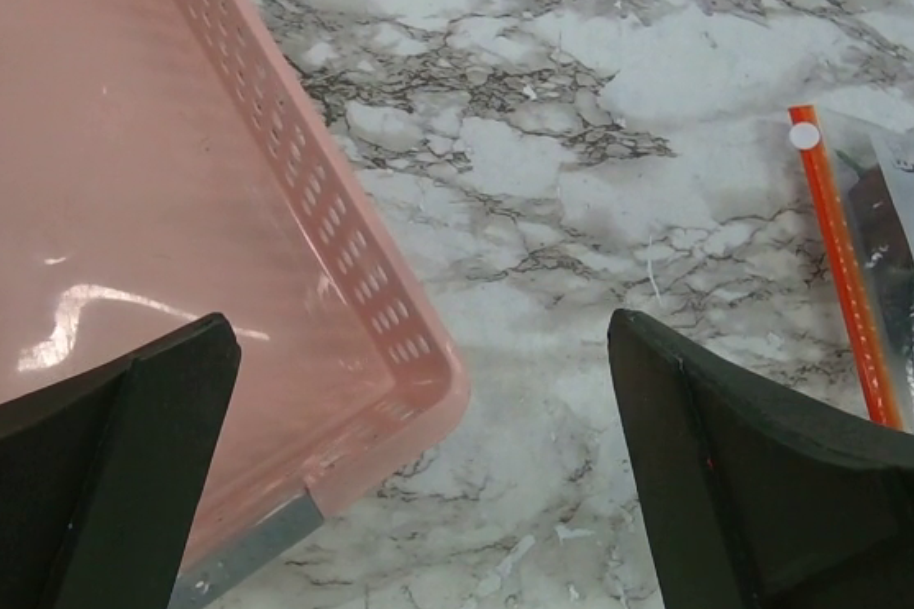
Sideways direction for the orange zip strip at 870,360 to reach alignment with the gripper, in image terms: left.
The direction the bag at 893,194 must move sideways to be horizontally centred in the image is left.
